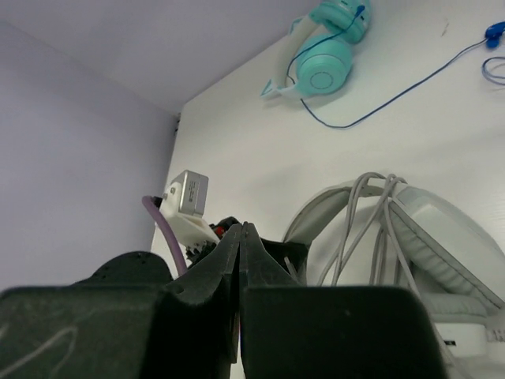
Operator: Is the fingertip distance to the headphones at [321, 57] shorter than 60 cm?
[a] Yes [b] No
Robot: [a]
